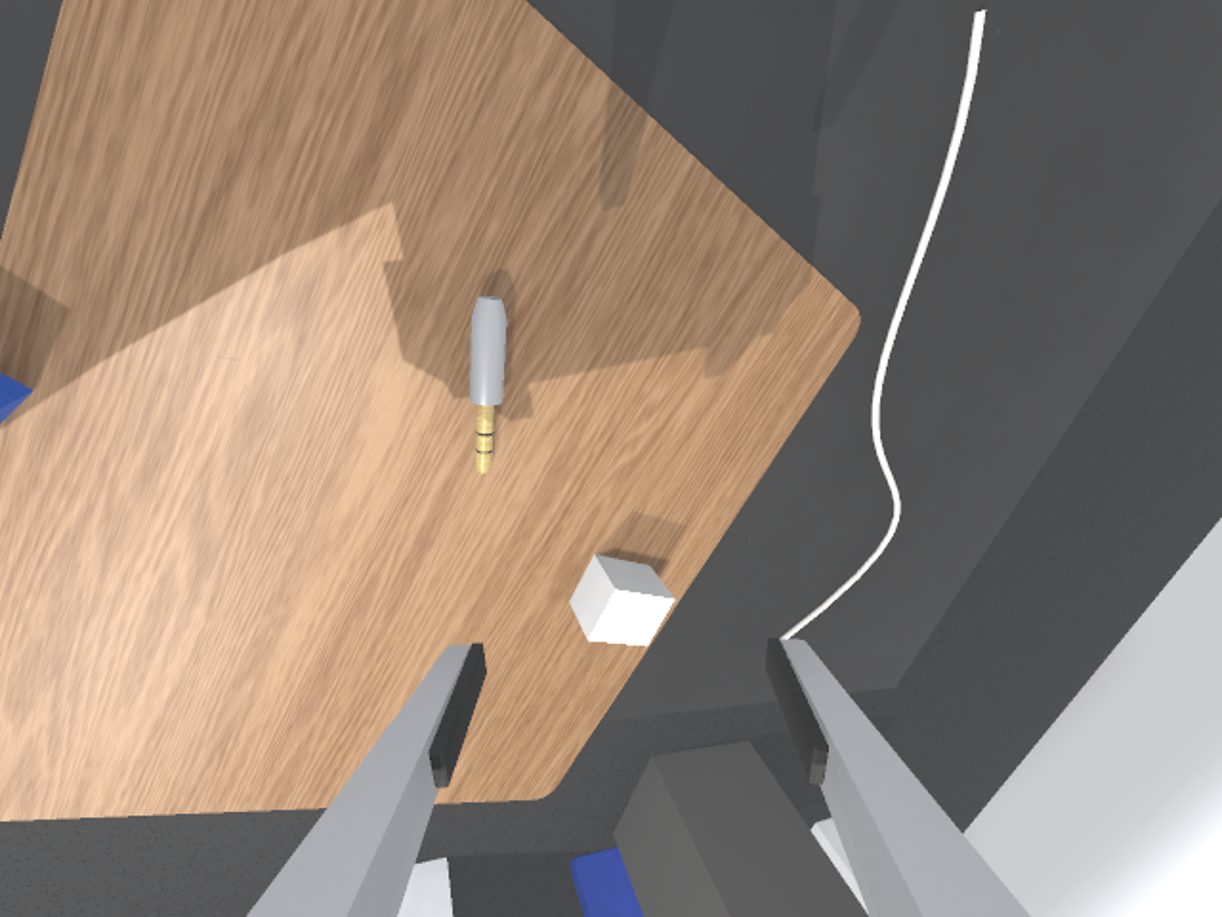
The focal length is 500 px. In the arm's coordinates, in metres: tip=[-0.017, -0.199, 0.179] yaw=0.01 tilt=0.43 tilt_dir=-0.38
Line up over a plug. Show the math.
Plug: at (487, 373)
Where the gripper would land: (508, 439)
Gap right in the picture ≈ -0.007 m
Gap up in the picture ≈ 0.032 m
Picture right, in the arm's axes = (cos(yaw), sin(yaw)) = (cos(0.01), sin(0.01)) = (1.000, 0.010)
Picture up, in the arm's axes = (-sin(yaw), cos(yaw)) = (-0.010, 1.000)
Move = gap right × picture right + gap up × picture up = -0.007 × (1.000, 0.010) + 0.032 × (-0.010, 1.000) = (-0.007, 0.032) m
Goal = tip + move = (-0.017, -0.199) + (-0.007, 0.032) = (-0.024, -0.167) m
Distance to move = √((-0.007)² + 0.032²) = 0.033 m
Lined up to begin with (within 0.02 m)? 0.033 ≥ 0.02, so no
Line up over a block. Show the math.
Block: at (619, 602)
Where the gripper would land: (508, 439)
Gap right in the picture ≈ 0.036 m
Gap up in the picture ≈ -0.080 m
Picture right, in the arm's axes = (cos(yaw), sin(yaw)) = (cos(0.01), sin(0.01)) = (1.000, 0.010)
Picture up, in the arm's axes = (-sin(yaw), cos(yaw)) = (-0.010, 1.000)
Move = gap right × picture right + gap up × picture up = 0.036 × (1.000, 0.010) + (-0.080) × (-0.010, 1.000) = (0.037, -0.080) m
Goal = tip + move = (-0.017, -0.199) + (0.037, -0.080) = (0.020, -0.279) m
Distance to move = √(0.037² + (-0.080)²) = 0.088 m
Lined up to begin with (within 0.02 m)? 0.088 ≥ 0.02, so no
